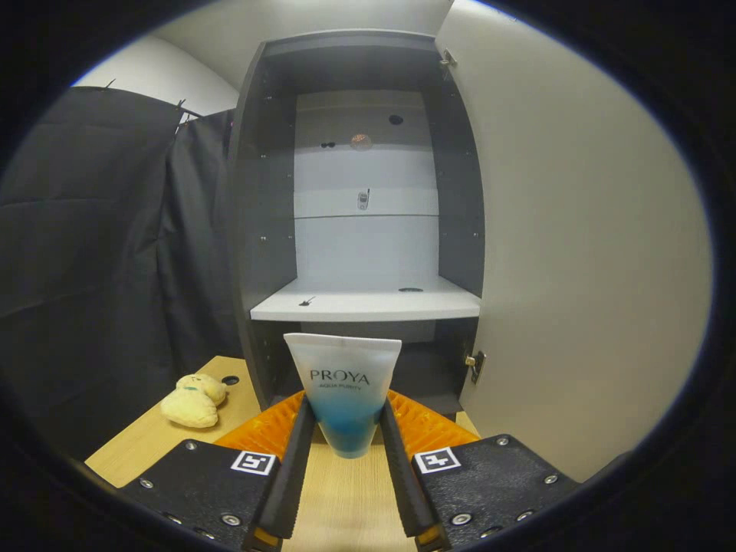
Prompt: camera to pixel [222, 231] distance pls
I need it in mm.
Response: ~816 mm.

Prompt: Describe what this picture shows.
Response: A gripper with orange and black fingers holds a blue-and-white PROYA tube in front of an open dark grey cabinet with a white shelf, with a pale yellow plush toy and black curtains to the left.

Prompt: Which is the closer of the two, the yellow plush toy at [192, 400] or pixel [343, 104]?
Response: The yellow plush toy at [192, 400].

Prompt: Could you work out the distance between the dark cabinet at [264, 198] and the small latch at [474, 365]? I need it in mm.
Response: ~441 mm.

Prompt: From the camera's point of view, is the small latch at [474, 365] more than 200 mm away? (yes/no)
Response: Yes.

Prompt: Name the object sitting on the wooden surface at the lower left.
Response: It is a pale yellow plush toy.

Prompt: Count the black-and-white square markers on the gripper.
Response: Two markers

